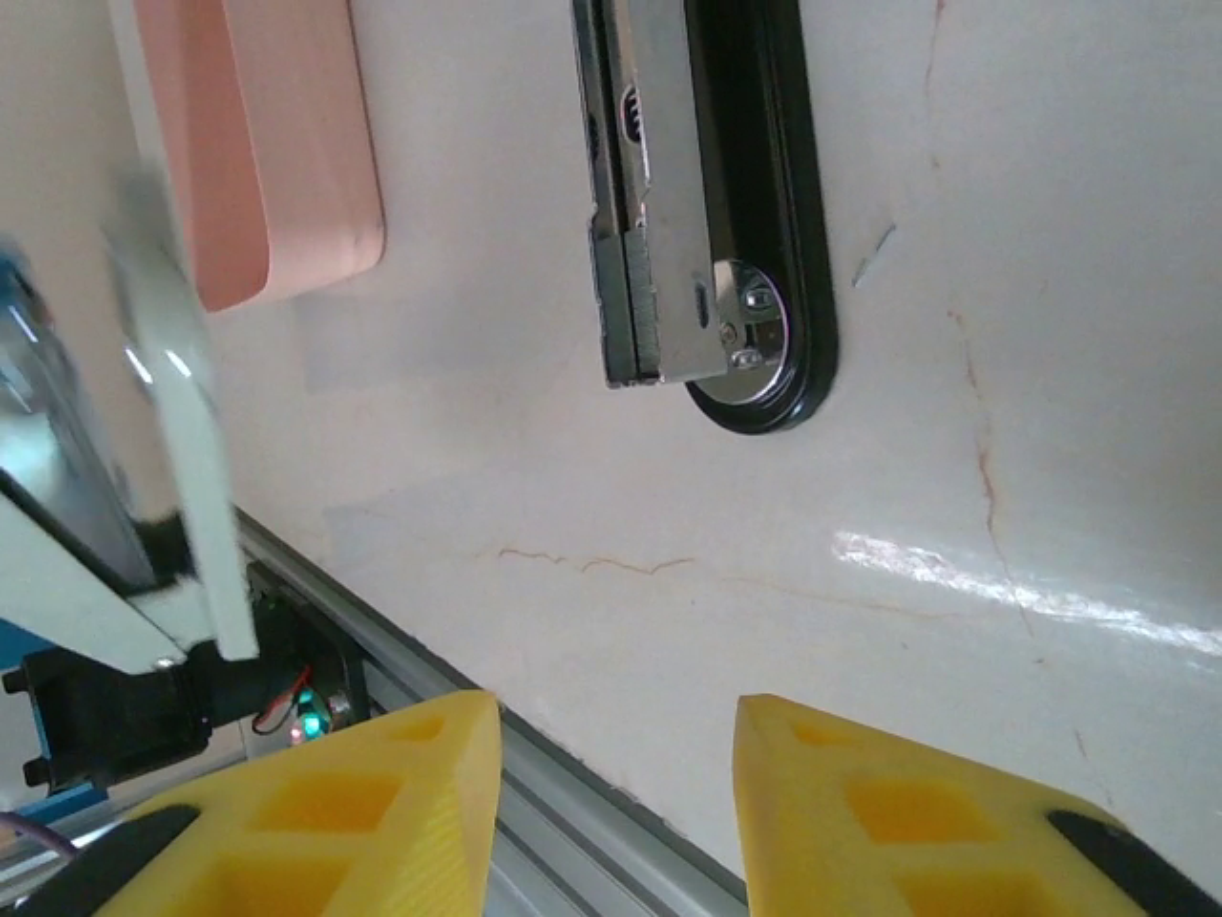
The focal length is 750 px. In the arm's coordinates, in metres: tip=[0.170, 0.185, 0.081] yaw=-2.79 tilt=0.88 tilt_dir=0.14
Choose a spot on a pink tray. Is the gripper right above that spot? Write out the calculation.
Pink tray: pixel (256, 77)
Where the gripper would land: (913, 567)
Offset right in the image ≈ -0.213 m
Offset up in the image ≈ 0.105 m
Image right, in the arm's axes = (cos(yaw), sin(yaw)) = (cos(-2.79), sin(-2.79)) = (-0.939, -0.344)
Image up, in the arm's axes = (-sin(yaw), cos(yaw)) = (0.344, -0.939)
Move = offset right * image right + offset up * image up = -0.213 * (-0.939, -0.344) + 0.105 * (0.344, -0.939) = (0.236, -0.025) m
Goal = tip + move = (0.170, 0.185) + (0.236, -0.025) = (0.406, 0.160) m
Distance to move = sqrt(0.236^2 + (-0.025)^2) = 0.237 m
Lined up (within 0.02 m)? 0.237 >= 0.02, so no
